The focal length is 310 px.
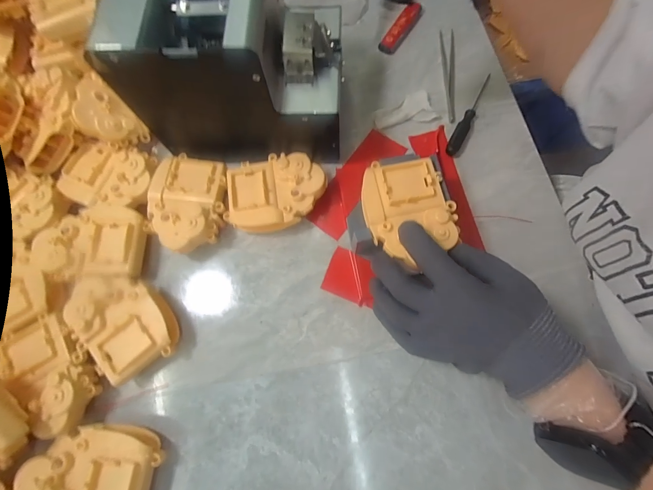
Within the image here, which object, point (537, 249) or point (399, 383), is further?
point (537, 249)

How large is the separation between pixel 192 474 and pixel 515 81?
23.13 inches

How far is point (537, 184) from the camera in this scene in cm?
32.8

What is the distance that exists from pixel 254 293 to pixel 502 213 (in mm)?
264

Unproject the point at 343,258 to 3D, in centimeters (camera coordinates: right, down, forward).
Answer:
(1.7, 1.3, 31.6)

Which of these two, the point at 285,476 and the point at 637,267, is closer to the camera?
the point at 637,267

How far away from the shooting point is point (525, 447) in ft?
0.854

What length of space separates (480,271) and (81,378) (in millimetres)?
344

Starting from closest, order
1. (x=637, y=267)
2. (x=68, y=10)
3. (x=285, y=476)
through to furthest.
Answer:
(x=637, y=267)
(x=285, y=476)
(x=68, y=10)

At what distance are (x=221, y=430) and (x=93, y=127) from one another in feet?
1.022

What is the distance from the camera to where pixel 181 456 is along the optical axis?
27.7cm

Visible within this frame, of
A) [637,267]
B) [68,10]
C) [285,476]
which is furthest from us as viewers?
[68,10]

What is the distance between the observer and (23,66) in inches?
14.30

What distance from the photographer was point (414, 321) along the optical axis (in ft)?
0.766

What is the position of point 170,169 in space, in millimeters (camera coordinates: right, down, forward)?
(-158, -76, 316)

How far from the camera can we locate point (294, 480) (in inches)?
10.36

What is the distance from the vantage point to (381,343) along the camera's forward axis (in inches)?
11.57

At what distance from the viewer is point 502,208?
1.051 feet

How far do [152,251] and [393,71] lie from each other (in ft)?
1.135

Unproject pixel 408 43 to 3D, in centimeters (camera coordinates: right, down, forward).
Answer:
(10.2, -24.9, 38.7)

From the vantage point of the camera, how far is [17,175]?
33.1 cm

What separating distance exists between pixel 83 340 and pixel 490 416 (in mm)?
364

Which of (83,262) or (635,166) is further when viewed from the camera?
(83,262)
